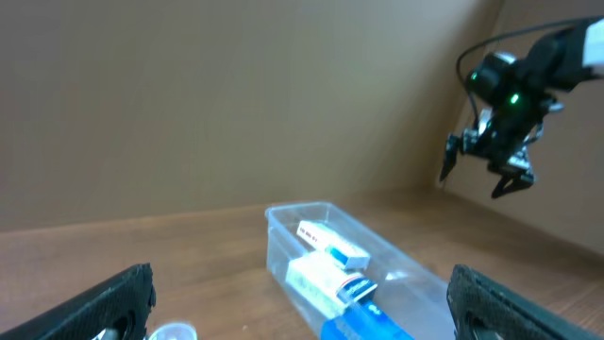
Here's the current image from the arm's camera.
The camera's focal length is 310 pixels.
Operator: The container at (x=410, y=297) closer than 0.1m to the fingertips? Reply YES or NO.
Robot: NO
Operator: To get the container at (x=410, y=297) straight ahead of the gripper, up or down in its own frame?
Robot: down
